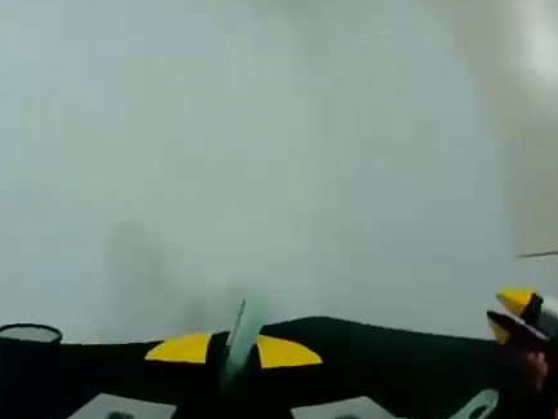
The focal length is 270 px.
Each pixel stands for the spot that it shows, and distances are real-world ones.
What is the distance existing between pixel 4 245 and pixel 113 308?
0.268 m

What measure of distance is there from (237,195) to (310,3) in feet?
2.563

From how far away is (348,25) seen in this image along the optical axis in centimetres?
67.4

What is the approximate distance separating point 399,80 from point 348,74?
0.582ft

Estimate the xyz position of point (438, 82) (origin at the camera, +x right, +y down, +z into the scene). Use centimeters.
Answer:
(36.3, -27.1, 47.8)

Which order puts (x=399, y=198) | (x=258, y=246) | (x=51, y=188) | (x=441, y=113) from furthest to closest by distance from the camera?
(x=258, y=246) → (x=399, y=198) → (x=441, y=113) → (x=51, y=188)

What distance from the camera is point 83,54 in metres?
0.439

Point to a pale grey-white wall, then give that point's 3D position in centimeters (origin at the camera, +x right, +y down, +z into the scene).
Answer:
(136,110), at (-30.8, -22.2, 51.5)

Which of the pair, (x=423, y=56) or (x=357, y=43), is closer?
(x=423, y=56)

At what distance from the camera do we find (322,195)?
777mm

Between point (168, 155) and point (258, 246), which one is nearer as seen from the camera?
point (168, 155)

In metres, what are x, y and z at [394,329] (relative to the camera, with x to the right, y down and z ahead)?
(0.271, 0.264, 0.537)

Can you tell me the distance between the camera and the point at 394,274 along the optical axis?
571mm

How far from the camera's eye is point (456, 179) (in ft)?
1.518

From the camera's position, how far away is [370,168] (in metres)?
0.645

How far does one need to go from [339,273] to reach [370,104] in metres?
0.446

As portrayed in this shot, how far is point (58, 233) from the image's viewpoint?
0.400 meters

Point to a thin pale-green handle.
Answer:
(243, 330)

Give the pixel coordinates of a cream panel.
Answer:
(536, 45)

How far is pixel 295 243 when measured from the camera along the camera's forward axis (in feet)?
2.369
